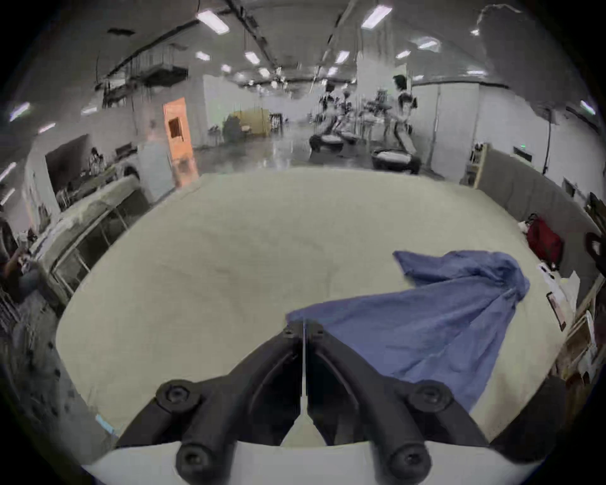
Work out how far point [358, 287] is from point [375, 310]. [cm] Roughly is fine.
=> 6
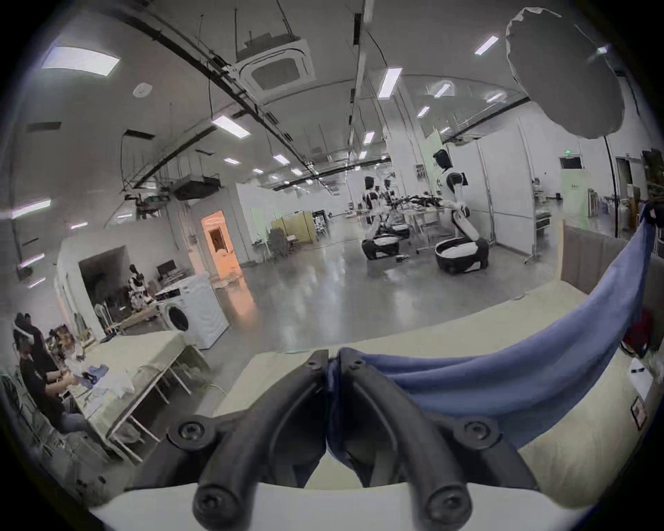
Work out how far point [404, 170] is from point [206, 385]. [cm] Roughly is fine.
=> 622
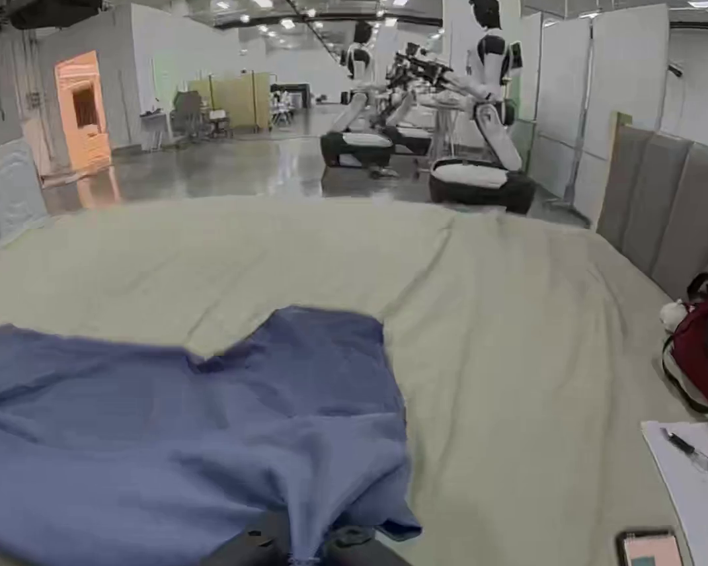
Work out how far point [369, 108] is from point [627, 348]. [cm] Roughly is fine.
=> 392
